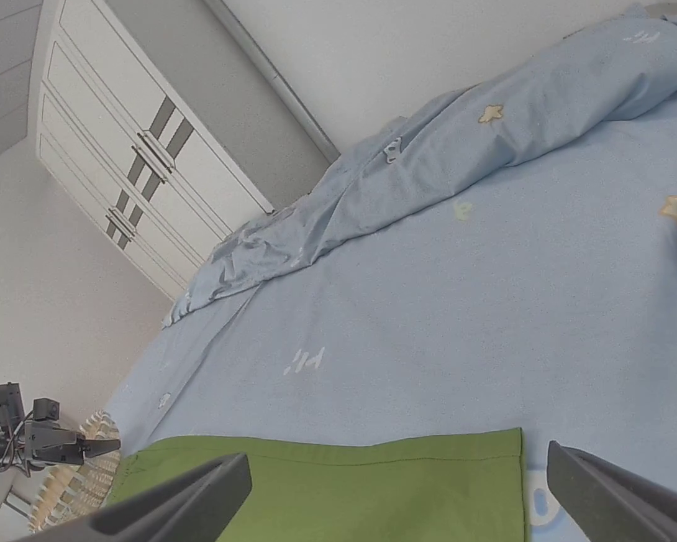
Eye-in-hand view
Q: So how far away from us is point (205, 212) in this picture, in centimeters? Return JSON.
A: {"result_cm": 150.8}
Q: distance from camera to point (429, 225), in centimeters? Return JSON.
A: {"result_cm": 35.9}
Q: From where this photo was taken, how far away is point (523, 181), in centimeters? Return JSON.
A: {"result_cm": 29.5}
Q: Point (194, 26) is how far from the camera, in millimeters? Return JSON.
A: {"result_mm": 1235}
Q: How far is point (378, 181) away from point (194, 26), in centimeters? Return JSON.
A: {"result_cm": 144.2}
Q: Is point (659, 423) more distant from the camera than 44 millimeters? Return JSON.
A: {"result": true}
